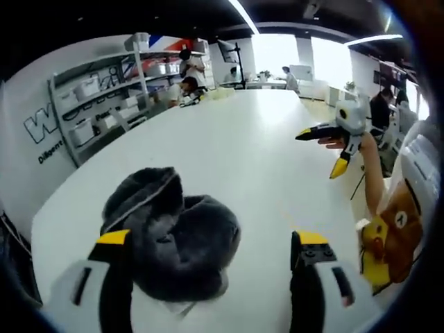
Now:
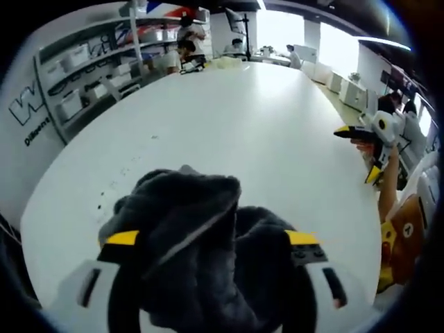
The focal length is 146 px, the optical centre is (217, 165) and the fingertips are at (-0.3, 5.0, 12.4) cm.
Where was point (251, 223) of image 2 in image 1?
[195, 203]
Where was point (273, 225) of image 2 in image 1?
[209, 203]
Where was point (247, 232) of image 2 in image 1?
[190, 207]
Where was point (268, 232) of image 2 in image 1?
[203, 207]
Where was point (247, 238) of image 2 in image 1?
[188, 210]
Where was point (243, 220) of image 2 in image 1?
[191, 202]
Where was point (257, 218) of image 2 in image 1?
[200, 200]
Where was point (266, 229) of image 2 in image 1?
[203, 205]
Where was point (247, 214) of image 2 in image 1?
[196, 198]
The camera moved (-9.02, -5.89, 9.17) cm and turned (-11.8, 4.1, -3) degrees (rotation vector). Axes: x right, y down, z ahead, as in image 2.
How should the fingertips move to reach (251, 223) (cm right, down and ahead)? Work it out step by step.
In image 1: (195, 203)
Lens distortion: small
Without the rotation = (195, 203) rotated by (11.8, -4.1, 3) degrees = (184, 171)
Shift in x = 184 − 251 = -67 px
Pixels from centre = 184 − 217 = -33 px
Depth = (focal length × move right − pixels from centre × move ahead) ÷ shift = (146 × (-9.02) − (-33) × 9.17) ÷ (-67) = (-1316.92 − (-302.61)) ÷ (-67) = -1014.31 ÷ (-67) = 15.1 cm
Right of the camera ≈ 3.8 cm
Down from the camera ≈ 6.6 cm
Offset = (right, down, depth) − fingertips = (3.8, 6.6, 15.1) − (-0.3, 5.0, 12.4) = (4.1, 1.6, 2.7) cm
Between the fingers? no
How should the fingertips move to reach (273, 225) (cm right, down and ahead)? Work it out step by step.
In image 1: (209, 203)
Lens distortion: too large to triangulate
Depth by eye ≈ 14.6 cm
Right of the camera ≈ 6.3 cm
Down from the camera ≈ 6.8 cm
Offset = (right, down, depth) − fingertips = (6.3, 6.8, 14.6) − (-0.3, 5.0, 12.4) = (6.6, 1.8, 2.2) cm
Between the fingers? no
